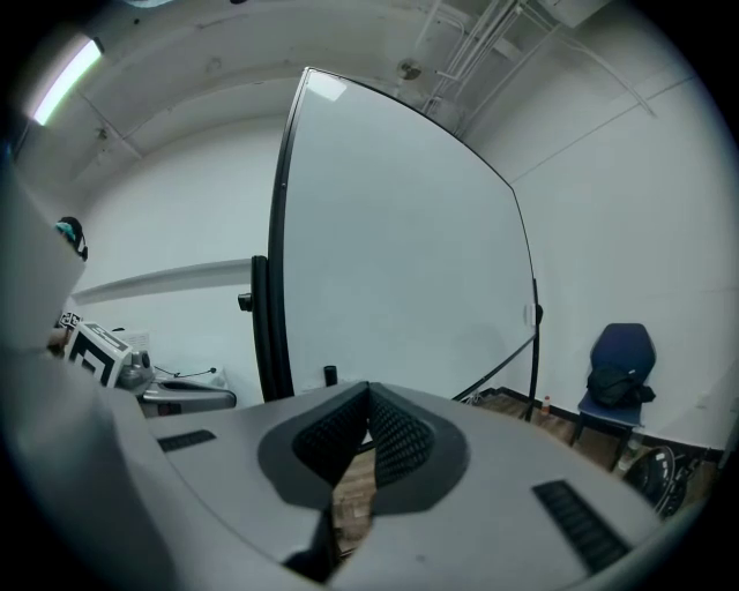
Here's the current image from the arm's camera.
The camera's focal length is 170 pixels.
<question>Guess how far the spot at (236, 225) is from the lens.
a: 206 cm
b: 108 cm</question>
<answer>b</answer>
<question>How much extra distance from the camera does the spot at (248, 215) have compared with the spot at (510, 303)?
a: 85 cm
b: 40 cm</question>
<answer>b</answer>
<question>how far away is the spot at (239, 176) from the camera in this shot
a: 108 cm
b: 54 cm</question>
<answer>a</answer>
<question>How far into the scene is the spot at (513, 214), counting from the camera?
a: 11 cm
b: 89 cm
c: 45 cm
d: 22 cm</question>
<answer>b</answer>
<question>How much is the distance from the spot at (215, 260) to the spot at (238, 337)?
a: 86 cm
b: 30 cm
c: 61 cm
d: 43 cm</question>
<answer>c</answer>
